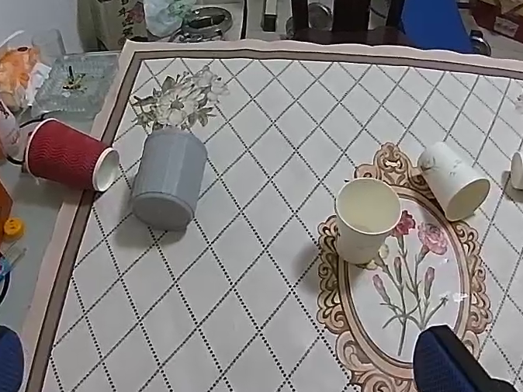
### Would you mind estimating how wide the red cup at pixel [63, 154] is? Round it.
7 cm

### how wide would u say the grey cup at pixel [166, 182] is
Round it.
8 cm

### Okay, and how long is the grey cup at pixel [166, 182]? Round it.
13 cm

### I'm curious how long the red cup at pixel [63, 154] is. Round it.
14 cm

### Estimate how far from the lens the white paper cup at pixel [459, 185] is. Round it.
52 cm

